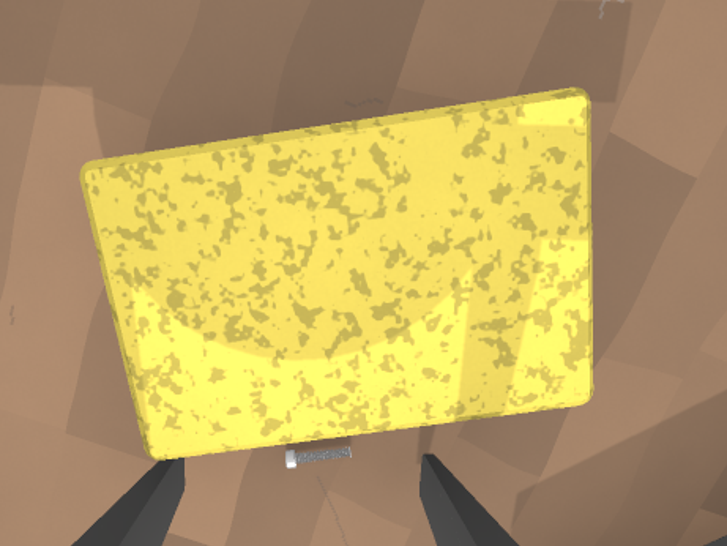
1. What depth would a depth sensor at the camera report for the spot at (726, 346)? Answer in centimetres. Leave out the unit.
12.5
2. What depth would a depth sensor at the camera report for the sponge near (352, 273)? Answer in centimetres. Leave out the unit.
8.5
3. What depth would a depth sensor at the camera report for the bolt near (314, 456)? Answer in centimetres. Leave out the unit.
11.1
